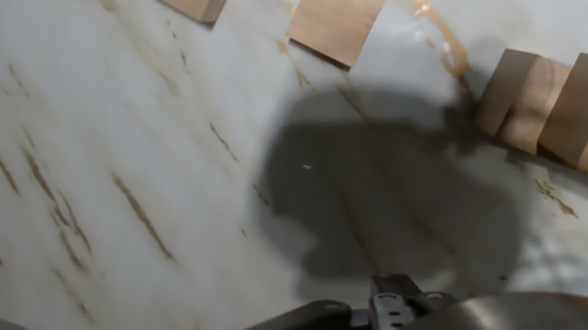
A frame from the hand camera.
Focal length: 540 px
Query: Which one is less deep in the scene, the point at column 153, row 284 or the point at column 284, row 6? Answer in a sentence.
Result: From the camera's viewpoint, the closer of the point at column 153, row 284 and the point at column 284, row 6 is the point at column 284, row 6.
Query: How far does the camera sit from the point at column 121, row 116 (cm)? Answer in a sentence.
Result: In camera coordinates, the point at column 121, row 116 has a depth of 42.7 cm.
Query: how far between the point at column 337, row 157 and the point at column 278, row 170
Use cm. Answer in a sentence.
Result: As the crow flies, the point at column 337, row 157 to the point at column 278, row 170 is 4.8 cm.
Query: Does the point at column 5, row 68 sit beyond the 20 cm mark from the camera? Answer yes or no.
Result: yes
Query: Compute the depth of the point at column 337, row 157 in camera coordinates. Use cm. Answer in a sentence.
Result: The distance from the camera to the point at column 337, row 157 is 42.1 cm.
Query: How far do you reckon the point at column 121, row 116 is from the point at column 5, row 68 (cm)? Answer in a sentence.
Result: The 3D distance between the point at column 121, row 116 and the point at column 5, row 68 comes to 9.7 cm.
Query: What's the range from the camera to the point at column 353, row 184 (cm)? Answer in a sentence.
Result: The point at column 353, row 184 has a depth from the camera of 42.6 cm.
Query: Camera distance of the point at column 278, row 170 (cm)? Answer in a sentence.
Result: The camera is separated from the point at column 278, row 170 by 42.8 cm.
